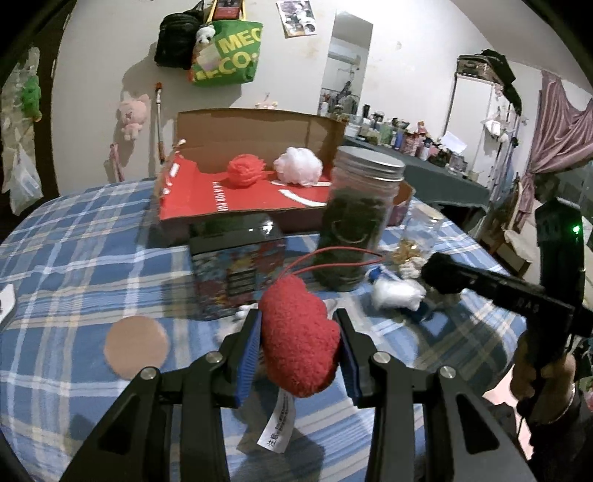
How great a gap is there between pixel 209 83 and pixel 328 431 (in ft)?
4.15

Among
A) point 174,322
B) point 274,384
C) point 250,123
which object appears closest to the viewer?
point 274,384

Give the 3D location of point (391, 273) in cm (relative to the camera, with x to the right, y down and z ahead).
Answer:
(10.1, 1.8, 22.8)

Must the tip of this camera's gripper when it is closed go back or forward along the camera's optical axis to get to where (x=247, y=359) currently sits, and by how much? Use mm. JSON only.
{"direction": "back", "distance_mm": 49}

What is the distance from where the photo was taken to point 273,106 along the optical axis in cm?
105.9

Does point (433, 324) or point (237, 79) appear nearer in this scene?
point (433, 324)

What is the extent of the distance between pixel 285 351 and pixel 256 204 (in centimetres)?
26.5

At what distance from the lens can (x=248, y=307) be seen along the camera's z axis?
0.17 m

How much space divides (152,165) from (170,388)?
1379 millimetres

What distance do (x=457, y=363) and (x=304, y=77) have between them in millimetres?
1460

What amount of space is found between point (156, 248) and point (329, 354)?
21.7cm

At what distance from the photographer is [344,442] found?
10.4 cm

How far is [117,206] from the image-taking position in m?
0.28

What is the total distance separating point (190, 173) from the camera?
1.141 feet

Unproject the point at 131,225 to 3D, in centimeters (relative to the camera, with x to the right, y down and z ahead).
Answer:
(-22.3, -4.2, 24.4)

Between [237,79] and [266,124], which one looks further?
[237,79]

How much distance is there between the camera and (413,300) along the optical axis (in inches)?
7.08

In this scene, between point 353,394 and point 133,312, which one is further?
point 133,312

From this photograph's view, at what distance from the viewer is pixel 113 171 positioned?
939mm

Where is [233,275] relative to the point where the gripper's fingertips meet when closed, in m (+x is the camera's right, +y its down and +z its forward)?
(-0.043, -0.022, 0.021)

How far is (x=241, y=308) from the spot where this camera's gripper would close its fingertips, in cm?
5.8

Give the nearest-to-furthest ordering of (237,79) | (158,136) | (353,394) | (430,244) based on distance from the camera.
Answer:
(353,394) → (430,244) → (237,79) → (158,136)

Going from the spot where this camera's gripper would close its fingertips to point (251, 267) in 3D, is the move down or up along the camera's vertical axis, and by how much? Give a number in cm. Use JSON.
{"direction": "up", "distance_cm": 2.7}

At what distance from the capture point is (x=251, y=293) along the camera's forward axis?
170 mm

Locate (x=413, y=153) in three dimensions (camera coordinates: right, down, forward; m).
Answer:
(0.762, -0.681, 1.244)

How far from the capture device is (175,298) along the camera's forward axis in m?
0.17

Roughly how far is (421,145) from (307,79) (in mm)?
842
